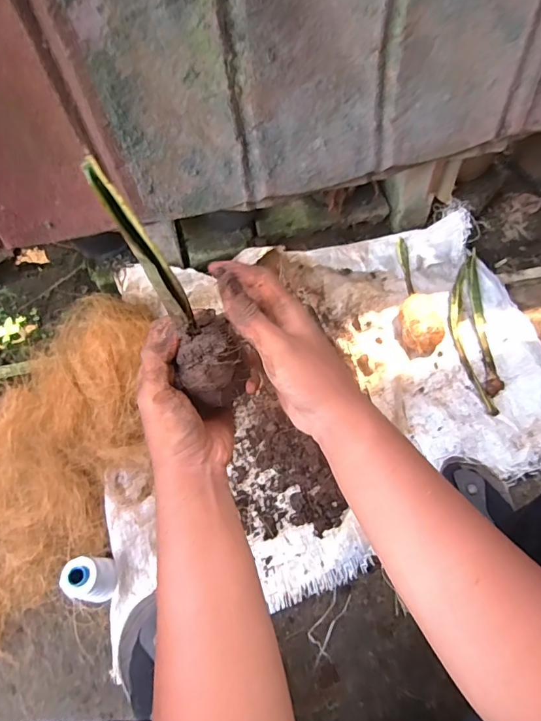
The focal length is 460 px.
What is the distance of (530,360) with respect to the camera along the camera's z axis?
815mm

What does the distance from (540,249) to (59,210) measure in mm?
905

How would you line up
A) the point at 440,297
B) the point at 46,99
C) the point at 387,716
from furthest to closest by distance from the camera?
1. the point at 440,297
2. the point at 387,716
3. the point at 46,99

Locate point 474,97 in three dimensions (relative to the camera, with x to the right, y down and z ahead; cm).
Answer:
(29.4, -37.8, 65.6)

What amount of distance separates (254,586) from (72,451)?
46.2cm

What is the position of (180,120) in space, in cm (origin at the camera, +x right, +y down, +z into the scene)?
(-11.6, -30.9, 58.6)

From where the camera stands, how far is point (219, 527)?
34.6 cm

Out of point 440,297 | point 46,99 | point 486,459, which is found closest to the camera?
point 46,99

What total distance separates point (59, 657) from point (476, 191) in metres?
1.105

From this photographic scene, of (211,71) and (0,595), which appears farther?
(0,595)

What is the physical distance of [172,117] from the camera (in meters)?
0.582

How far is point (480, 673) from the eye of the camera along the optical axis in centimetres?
29.7

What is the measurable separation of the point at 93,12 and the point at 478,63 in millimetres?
489

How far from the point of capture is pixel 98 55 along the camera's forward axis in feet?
1.647

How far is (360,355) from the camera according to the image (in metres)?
0.841

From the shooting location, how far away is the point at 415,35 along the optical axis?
56.7 centimetres

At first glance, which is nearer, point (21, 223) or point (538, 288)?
point (21, 223)

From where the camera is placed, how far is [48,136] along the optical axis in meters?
0.570

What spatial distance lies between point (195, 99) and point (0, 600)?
2.419 feet

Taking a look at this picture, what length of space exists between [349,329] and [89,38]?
592 millimetres

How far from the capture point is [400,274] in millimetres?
920

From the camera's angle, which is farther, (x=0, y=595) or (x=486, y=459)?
(x=486, y=459)

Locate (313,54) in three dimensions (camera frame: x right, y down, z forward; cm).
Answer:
(5.4, -37.8, 56.2)
